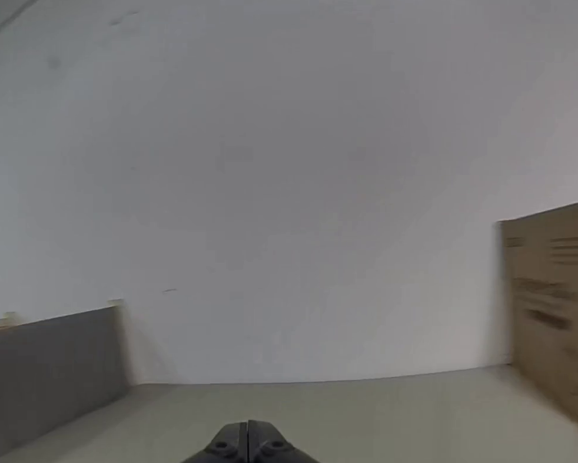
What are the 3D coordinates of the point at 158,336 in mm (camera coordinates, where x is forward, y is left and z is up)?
(1259, 538, -425)

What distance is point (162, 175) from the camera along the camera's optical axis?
130.5 cm

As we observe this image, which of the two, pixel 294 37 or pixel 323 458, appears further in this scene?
pixel 294 37

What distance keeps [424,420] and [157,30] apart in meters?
1.862

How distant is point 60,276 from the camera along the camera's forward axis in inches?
54.84

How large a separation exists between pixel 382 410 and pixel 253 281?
2.087 feet

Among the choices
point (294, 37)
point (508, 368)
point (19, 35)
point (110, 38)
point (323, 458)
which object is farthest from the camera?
point (19, 35)

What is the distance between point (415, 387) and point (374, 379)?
164 mm

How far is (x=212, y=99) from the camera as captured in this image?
1.288 metres

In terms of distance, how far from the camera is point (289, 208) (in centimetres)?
119.3

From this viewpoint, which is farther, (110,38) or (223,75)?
(110,38)

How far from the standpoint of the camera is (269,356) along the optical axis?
1164 mm

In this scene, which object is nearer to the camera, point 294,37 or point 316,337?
point 316,337

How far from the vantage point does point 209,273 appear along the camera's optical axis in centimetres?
123.3

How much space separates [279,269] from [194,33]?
1.121 metres

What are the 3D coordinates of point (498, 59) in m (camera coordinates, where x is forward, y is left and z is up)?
(1.081, -0.840, 0.708)

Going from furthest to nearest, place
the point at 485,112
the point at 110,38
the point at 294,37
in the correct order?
the point at 110,38
the point at 294,37
the point at 485,112

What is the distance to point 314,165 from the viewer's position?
118.9cm

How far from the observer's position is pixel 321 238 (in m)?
1.165

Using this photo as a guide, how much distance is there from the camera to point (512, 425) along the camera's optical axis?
0.578 metres

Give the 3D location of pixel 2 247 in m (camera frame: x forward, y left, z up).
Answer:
(1.512, 1.711, -0.019)

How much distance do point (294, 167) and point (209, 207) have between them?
1.149ft

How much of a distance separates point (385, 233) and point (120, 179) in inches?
43.81
